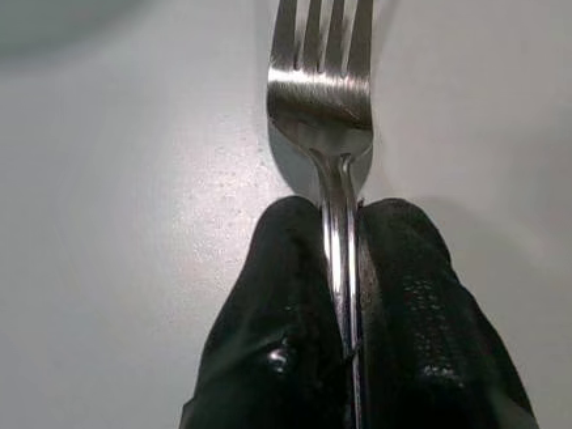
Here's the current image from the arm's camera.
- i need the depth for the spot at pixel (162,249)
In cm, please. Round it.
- 10 cm
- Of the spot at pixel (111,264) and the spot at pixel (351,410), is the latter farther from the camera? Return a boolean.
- False
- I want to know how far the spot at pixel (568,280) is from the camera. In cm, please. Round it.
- 11 cm
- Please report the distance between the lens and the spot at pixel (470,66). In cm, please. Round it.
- 13 cm
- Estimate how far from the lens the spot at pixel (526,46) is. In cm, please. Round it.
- 13 cm
